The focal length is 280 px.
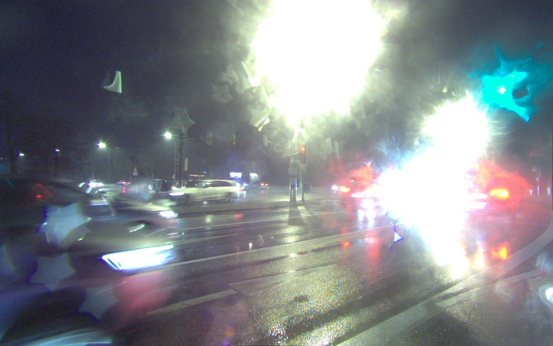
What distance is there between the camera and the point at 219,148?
205 ft

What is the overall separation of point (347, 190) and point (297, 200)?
535 cm

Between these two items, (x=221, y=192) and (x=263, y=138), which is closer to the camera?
(x=221, y=192)

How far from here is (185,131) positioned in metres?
26.8

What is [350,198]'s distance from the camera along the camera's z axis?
10.8 m

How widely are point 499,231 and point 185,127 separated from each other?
24720 millimetres

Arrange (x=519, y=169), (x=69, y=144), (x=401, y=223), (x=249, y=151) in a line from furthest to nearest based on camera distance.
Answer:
1. (x=249, y=151)
2. (x=519, y=169)
3. (x=69, y=144)
4. (x=401, y=223)

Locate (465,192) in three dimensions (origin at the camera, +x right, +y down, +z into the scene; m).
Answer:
(6.56, 0.59, 9.97)

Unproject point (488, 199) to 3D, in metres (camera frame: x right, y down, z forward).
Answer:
(7.02, 0.78, 9.50)

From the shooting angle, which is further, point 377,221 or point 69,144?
point 69,144

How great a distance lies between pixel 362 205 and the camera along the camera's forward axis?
398 inches

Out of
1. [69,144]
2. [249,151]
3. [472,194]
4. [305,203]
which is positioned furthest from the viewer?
[249,151]

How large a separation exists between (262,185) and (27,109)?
1207 inches

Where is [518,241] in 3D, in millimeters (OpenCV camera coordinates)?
(5553, 1473, 6564)

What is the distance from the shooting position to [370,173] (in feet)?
36.2

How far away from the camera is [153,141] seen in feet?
234

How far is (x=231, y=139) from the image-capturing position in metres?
31.8

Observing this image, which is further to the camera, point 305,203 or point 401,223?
point 305,203

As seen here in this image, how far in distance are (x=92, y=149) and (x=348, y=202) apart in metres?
34.8

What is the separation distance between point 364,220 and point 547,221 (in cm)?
634

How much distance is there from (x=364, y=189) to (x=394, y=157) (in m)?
37.0

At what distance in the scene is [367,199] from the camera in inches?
384

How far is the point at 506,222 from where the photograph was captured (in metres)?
9.36
